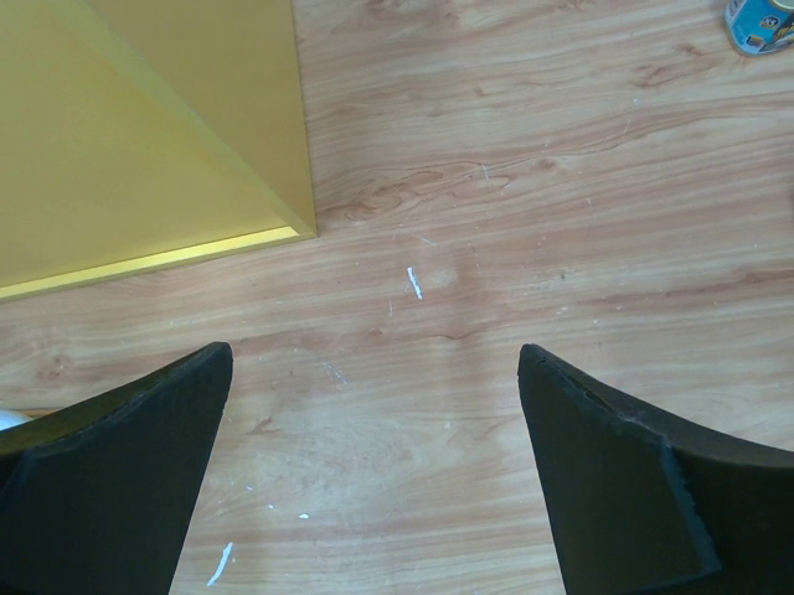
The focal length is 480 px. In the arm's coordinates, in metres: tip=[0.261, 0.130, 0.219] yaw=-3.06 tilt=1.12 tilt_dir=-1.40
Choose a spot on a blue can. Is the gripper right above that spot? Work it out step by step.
Blue can: at (759, 24)
Spot straight below the gripper: (437, 390)
Offset right in the picture ~ 0.233 m
Offset up in the picture ~ 0.245 m
Picture right, in the arm's axes = (cos(yaw), sin(yaw)) = (cos(-3.06), sin(-3.06)) = (-0.997, -0.082)
Picture up, in the arm's axes = (-sin(yaw), cos(yaw)) = (0.082, -0.997)
Move = offset right * picture right + offset up * picture up = 0.233 * (-0.997, -0.082) + 0.245 * (0.082, -0.997) = (-0.212, -0.263) m
Target = tip + move = (0.261, 0.130) + (-0.212, -0.263) = (0.049, -0.133) m
Distance to move = sqrt((-0.212)**2 + (-0.263)**2) = 0.338 m
Lined up (within 0.02 m)? 0.338 >= 0.02, so no
